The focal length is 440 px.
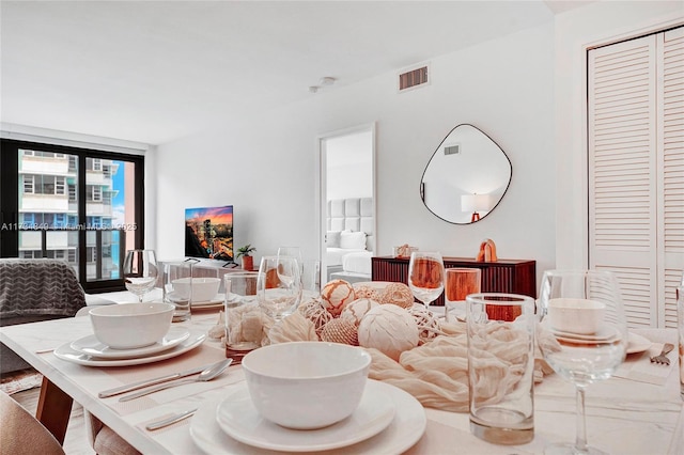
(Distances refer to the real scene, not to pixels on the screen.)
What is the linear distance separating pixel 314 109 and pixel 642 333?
3.88m

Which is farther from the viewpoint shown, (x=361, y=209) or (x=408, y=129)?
(x=361, y=209)

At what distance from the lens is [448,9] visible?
2756 millimetres

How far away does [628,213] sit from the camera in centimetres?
237

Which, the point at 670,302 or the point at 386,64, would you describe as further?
the point at 386,64

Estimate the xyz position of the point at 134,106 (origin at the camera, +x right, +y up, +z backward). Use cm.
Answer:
(-230, 134, -486)

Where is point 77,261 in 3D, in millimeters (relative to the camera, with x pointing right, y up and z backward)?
(-3862, -492, -6402)

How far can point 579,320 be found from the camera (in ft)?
1.67

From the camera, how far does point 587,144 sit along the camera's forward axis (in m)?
2.50

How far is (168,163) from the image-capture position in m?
6.78

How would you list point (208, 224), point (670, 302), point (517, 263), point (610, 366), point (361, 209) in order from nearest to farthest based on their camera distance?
point (610, 366), point (670, 302), point (517, 263), point (208, 224), point (361, 209)

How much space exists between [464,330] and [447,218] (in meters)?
2.60

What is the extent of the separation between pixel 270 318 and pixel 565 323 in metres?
0.56

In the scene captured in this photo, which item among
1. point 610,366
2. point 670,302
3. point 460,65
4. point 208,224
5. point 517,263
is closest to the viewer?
point 610,366

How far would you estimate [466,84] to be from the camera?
3359 millimetres

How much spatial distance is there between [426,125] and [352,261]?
2492 millimetres

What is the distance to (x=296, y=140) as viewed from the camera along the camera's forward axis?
4.71 metres

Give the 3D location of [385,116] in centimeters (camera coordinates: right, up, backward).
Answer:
(38, 98, -388)

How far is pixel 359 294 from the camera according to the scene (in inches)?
39.8

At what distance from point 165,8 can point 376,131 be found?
1924 millimetres

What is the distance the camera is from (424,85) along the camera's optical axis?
3.60 m

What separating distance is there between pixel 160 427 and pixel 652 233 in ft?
8.40

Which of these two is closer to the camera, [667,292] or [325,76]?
[667,292]
